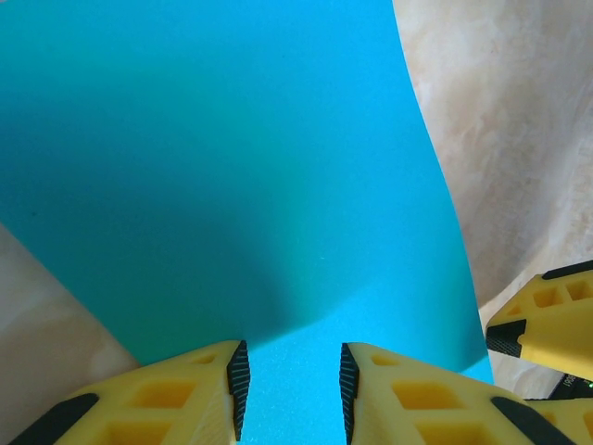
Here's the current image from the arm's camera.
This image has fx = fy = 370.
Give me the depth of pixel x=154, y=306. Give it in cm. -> 7.5 centimeters.
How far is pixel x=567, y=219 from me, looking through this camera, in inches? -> 9.3 inches.
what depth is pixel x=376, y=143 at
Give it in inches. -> 4.1 inches.
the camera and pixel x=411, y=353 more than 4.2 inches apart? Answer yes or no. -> Yes.
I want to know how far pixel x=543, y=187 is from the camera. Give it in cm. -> 19.7 centimeters.
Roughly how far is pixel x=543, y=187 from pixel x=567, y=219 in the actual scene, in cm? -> 6.1 centimeters.
